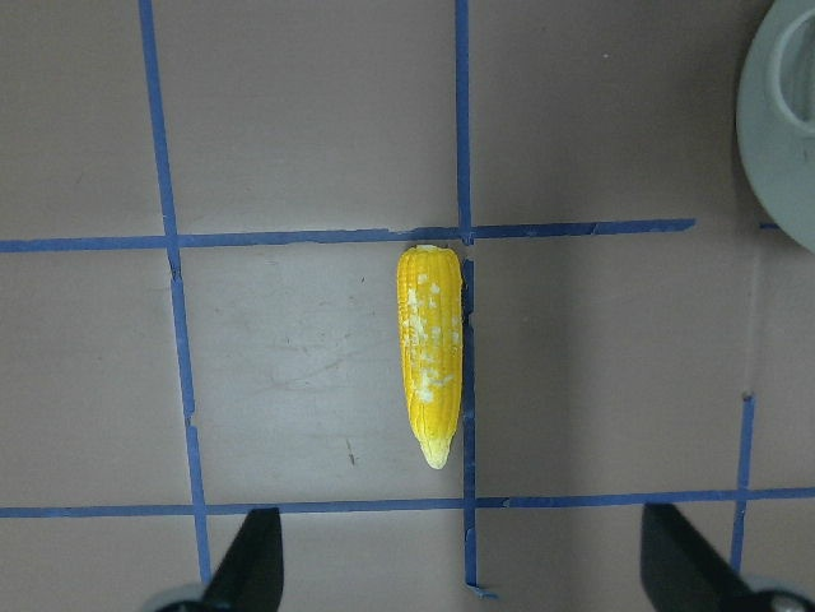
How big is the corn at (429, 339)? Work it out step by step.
True span ≈ 16.8 cm
Opposite edges: (429, 246), (429, 464)
Span in pixels = 464 - 246 = 218 px
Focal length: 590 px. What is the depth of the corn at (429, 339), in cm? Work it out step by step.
Distance from the camera = focal length * true span / span in pixels = 590 * 16.8 / 218 = 45.5 cm
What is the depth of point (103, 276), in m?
0.481
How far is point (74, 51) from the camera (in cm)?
44.7
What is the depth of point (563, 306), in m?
0.485
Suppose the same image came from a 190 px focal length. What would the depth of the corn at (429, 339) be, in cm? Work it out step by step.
Distance from the camera = focal length * true span / span in pixels = 190 * 16.8 / 218 = 14.6 cm
